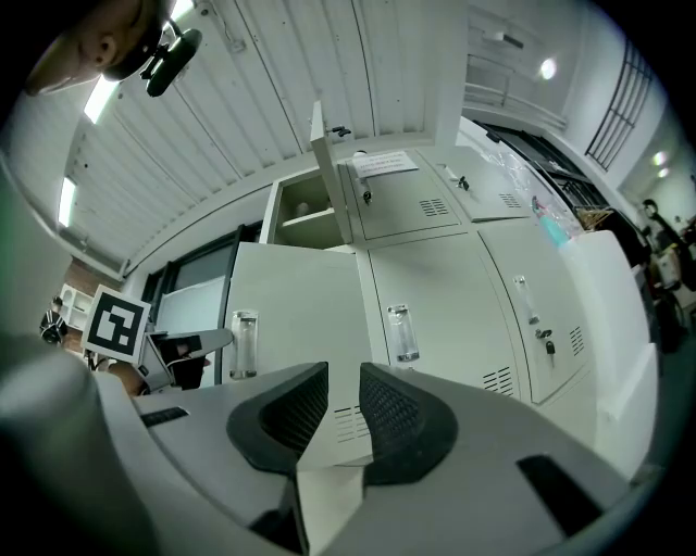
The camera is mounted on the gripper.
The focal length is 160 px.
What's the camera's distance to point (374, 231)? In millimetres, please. The depth is 399 millimetres.
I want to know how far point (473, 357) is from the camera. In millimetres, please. Estimated at 245 millimetres.
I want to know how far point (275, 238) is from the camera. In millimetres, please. 523 millimetres, roughly.
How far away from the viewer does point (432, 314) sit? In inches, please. Its depth is about 11.6 inches.
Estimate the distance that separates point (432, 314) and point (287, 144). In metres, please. I get 1.793 metres.
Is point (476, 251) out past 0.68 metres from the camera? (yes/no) no
